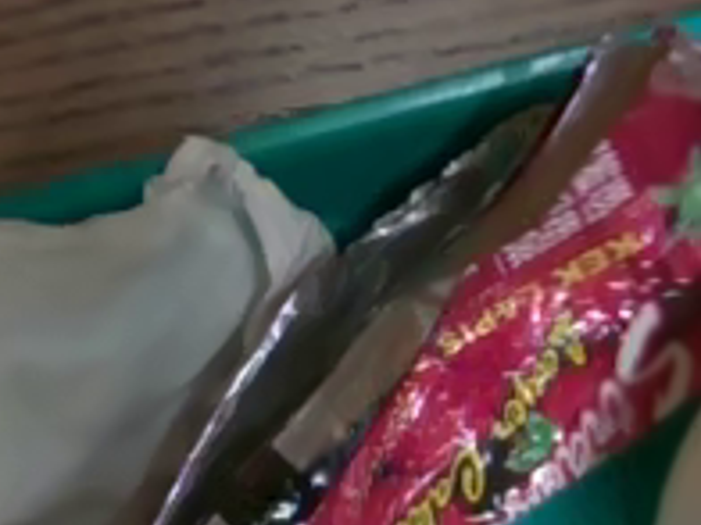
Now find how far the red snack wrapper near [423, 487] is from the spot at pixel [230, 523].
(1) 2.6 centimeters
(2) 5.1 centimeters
(1) 2.6 centimeters
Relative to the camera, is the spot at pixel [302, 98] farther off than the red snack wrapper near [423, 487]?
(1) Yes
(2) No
(1) Yes
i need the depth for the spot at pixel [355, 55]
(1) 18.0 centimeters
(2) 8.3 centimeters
(1) 18.0 centimeters
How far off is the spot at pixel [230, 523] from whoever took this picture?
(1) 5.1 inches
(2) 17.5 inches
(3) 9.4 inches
(1) 5.1 inches
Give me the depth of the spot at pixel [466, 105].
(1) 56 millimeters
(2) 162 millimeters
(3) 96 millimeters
(2) 162 millimeters
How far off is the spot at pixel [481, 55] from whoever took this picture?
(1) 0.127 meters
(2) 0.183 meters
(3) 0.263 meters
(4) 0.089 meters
(2) 0.183 meters
